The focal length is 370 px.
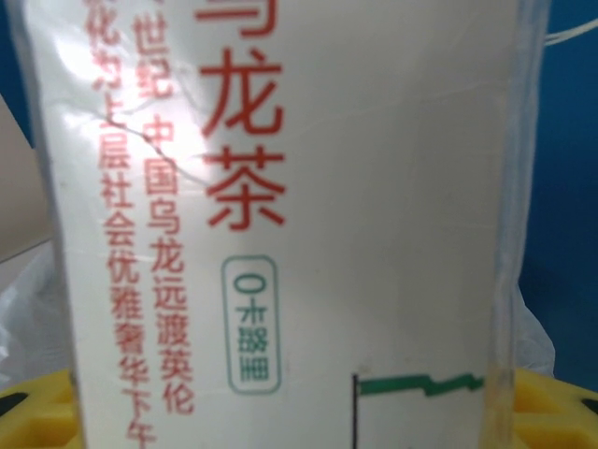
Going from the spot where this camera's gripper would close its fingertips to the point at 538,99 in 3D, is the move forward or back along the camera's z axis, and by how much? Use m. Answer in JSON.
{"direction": "forward", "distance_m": 0.092}

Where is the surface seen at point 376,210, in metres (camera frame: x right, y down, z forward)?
(0.010, -0.002, 0.045)

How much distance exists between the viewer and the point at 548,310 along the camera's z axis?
0.784ft

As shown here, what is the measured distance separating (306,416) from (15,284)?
0.693ft

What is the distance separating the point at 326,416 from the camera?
0.046 metres

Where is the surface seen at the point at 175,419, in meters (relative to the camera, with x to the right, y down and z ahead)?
(-0.016, 0.025, 0.047)

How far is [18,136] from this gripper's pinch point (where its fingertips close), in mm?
731

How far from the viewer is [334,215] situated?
0.147ft

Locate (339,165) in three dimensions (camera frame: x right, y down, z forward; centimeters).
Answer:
(0.5, -0.7, 4.4)

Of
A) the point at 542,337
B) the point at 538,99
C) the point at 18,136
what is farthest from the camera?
the point at 18,136

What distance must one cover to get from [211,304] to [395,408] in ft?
0.089

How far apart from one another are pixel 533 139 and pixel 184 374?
0.696 feet

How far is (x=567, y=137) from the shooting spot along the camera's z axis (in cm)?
18.5

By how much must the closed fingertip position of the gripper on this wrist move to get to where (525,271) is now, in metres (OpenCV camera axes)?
(0.147, -0.003, 0.143)

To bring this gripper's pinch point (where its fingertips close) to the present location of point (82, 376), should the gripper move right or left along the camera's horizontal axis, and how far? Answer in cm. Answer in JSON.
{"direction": "left", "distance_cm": 3.0}

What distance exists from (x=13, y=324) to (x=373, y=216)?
0.209 meters

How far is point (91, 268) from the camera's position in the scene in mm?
48

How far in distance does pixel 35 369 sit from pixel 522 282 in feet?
0.942

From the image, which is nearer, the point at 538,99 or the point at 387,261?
the point at 387,261

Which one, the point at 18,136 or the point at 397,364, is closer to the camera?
the point at 397,364

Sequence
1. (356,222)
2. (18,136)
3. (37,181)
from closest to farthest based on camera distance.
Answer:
(356,222) < (18,136) < (37,181)

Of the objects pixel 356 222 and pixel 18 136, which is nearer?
pixel 356 222

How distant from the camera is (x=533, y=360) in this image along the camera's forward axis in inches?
6.16

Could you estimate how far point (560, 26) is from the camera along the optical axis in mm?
167

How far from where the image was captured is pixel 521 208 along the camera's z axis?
21.1 cm

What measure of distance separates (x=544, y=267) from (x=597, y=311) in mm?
37

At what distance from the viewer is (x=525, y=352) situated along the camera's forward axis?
16.0 cm
